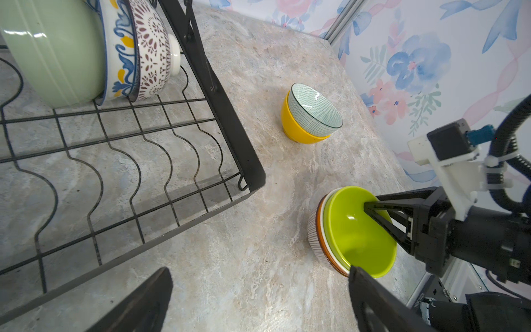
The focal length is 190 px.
three-part end effector move to the pale green bowl at 52,32 (inches; count left and up and forward as positive): [6.4, 4.4, 4.4]
the lime green bowl at 362,244 sideways distance from gripper (inches; count left as positive): -6.0
the dish rack at 87,159 depth (from camera) (inches): 8.0
the lime green bowl at 362,244 depth (from camera) (inches): 11.1
sideways offset of the dish rack at 87,159 from fingertips (inches; count left as positive): 7.6
